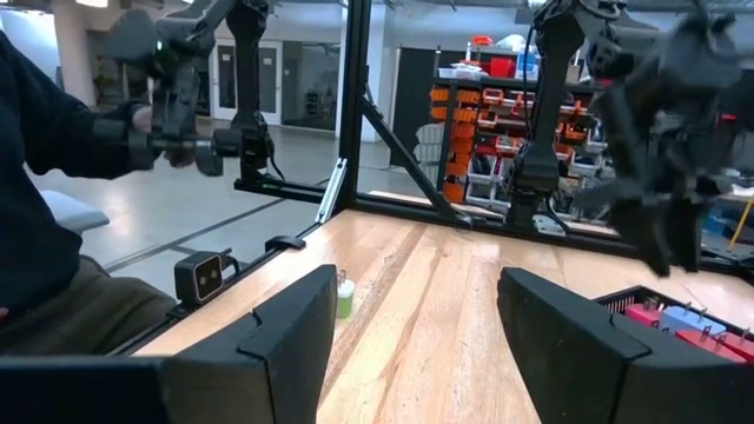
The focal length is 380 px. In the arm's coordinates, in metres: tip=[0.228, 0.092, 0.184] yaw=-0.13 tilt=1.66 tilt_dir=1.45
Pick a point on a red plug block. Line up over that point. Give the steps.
Red plug block: pixel (734, 342)
Spot straight below the gripper: below the image
Error right in the image ≈ 0.327 m
Error up in the image ≈ 0.202 m
Image right, in the arm's axes = (cos(yaw), sin(yaw)) = (cos(-0.13), sin(-0.13)) = (0.992, -0.130)
Image up, in the arm's axes = (-sin(yaw), cos(yaw)) = (0.130, 0.992)
Move = error right × image right + error up × image up = 0.327 × (0.992, -0.130) + 0.202 × (0.130, 0.992) = (0.351, 0.158) m
Target = tip + move = (0.228, 0.092) + (0.351, 0.158) = (0.579, 0.250) m
Distance to move = √(0.351² + 0.158²) = 0.385 m
Lined up already (within 0.02 m)? 0.385 ≥ 0.02, so no
